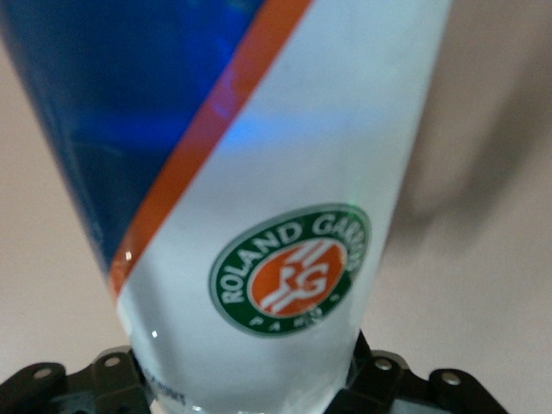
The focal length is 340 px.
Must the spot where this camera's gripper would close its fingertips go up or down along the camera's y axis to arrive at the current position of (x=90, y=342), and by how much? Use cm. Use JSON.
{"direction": "down", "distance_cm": 3.2}

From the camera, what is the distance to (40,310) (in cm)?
22.1

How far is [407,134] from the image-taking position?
0.309ft

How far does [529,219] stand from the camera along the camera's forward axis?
127 mm

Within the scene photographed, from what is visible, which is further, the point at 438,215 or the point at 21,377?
the point at 438,215

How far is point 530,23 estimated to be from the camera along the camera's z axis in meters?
0.09

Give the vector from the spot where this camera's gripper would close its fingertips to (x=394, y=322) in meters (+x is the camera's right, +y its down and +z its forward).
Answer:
(0.071, -0.004, 0.009)

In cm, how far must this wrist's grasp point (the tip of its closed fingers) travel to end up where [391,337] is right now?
7.4

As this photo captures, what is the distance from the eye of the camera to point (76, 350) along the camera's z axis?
0.25m

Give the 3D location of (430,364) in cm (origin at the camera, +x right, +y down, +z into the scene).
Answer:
(8.7, 8.8, 18.9)

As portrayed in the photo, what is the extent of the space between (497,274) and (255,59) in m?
0.14

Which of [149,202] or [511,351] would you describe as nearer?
[149,202]

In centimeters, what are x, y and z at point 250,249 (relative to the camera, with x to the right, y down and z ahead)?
(-0.7, 0.9, 7.8)

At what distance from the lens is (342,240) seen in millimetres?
87

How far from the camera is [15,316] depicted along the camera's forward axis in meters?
0.23

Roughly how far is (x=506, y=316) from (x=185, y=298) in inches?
6.11

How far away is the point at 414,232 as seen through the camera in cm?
13.9

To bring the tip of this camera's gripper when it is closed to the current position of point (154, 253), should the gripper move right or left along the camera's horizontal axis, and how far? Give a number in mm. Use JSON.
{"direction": "left", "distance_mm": 19}

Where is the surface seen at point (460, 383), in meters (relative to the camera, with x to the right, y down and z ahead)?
(0.054, 0.052, 0.099)

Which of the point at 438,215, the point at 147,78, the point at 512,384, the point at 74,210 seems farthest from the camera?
the point at 512,384

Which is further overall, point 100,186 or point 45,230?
point 45,230

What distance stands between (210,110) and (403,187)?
0.09 m

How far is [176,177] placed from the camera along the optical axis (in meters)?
0.07

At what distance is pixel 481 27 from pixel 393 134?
44 millimetres

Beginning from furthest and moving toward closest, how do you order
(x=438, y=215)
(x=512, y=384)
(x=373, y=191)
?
(x=512, y=384), (x=438, y=215), (x=373, y=191)

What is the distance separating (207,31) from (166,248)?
0.05m

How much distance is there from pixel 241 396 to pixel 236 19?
104 millimetres
